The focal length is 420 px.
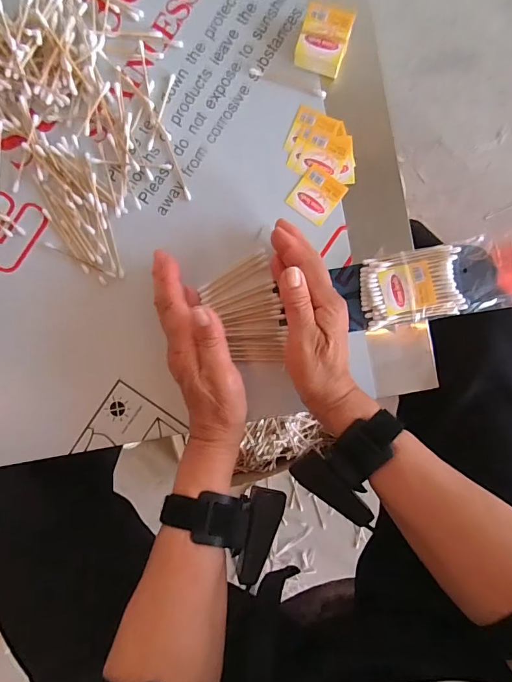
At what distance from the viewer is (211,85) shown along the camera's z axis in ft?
1.26

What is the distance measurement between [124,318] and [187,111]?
0.20 meters

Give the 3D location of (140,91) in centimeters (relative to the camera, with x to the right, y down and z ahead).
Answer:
(-10.5, -22.8, 38.5)

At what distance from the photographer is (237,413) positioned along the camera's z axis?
1.056 feet

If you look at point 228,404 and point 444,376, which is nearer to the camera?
point 228,404

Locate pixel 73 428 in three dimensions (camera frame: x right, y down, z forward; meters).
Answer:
(-0.169, 0.081, 0.391)

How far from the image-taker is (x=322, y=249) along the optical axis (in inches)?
14.96

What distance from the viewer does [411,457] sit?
29.5 centimetres

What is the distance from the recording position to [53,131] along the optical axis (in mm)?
389

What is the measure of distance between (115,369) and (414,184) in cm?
71.2

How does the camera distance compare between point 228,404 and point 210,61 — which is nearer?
point 228,404

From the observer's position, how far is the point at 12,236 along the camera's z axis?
389 millimetres

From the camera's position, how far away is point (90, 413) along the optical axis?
1.282ft

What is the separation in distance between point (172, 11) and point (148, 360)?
32.1 centimetres

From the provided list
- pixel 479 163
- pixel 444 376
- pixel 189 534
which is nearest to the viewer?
pixel 189 534

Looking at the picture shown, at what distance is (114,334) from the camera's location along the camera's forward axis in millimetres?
389

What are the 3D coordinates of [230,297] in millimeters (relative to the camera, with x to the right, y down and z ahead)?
(-23, -40, 387)

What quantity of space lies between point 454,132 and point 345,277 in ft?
2.12

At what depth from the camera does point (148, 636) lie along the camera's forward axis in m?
0.27

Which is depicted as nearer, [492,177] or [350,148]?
[350,148]

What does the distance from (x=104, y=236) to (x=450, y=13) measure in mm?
871

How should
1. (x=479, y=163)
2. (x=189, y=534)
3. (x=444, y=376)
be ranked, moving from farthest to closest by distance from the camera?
1. (x=479, y=163)
2. (x=444, y=376)
3. (x=189, y=534)

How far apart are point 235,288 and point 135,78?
212 millimetres
